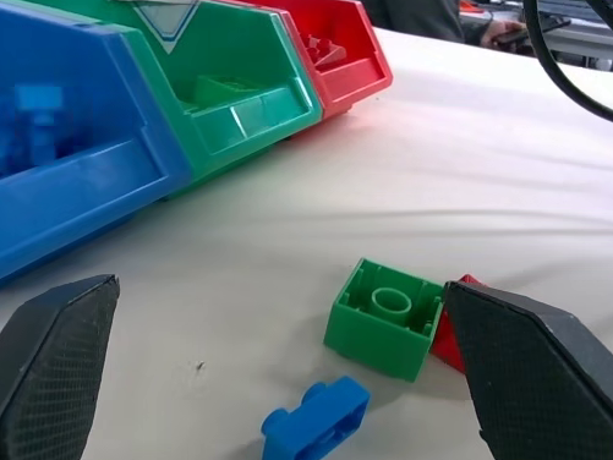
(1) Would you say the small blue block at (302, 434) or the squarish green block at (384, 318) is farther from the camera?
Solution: the squarish green block
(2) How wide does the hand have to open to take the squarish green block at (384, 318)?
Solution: 3.4 cm
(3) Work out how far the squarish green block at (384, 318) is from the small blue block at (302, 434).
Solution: 5.7 cm
